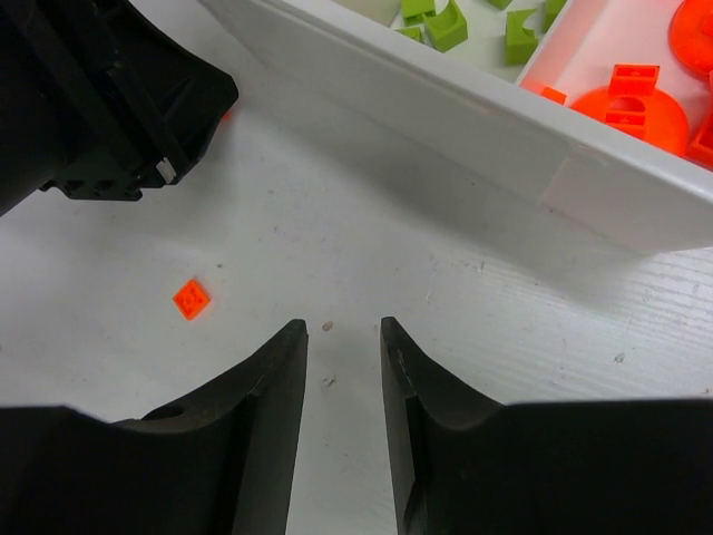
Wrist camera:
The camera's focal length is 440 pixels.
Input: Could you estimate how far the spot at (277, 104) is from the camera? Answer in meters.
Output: 0.241 m
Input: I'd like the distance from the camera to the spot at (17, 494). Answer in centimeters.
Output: 3.0 cm
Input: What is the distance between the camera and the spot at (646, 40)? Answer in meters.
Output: 0.189 m
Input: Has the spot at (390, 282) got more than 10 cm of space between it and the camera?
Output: yes
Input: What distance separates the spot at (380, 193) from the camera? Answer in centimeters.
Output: 21.9 cm
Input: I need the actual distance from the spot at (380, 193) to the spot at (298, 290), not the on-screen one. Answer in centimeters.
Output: 6.4 cm
